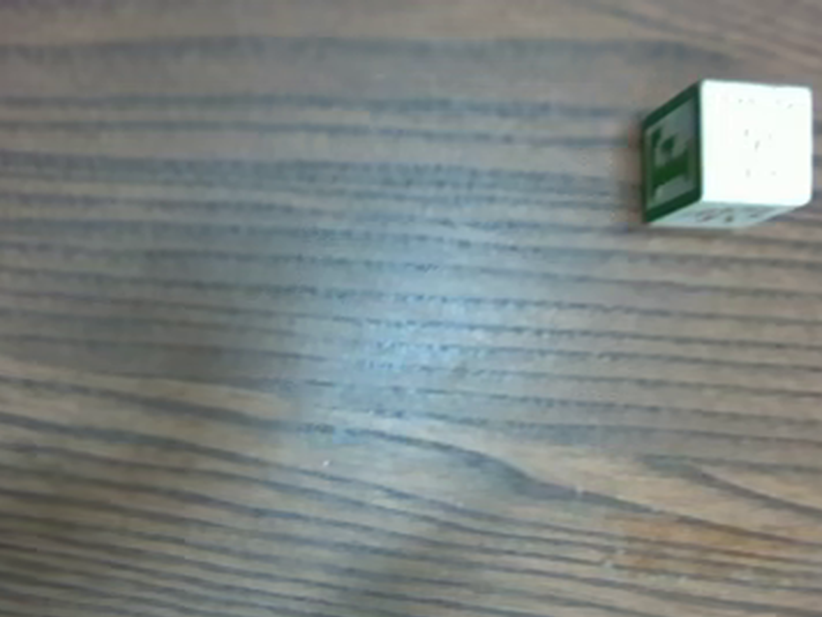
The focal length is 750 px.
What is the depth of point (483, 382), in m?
0.203
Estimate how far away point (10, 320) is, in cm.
17.9
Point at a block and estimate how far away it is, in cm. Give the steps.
Location: (726, 137)
Edges: (643, 154), (811, 154)
Apparent size = 811 - 643 = 168 px
Actual size ~ 4.2 cm
Depth = focal length * actual size / apparent size = 750 * 4.2 / 168 = 18.8 cm
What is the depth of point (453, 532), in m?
0.202
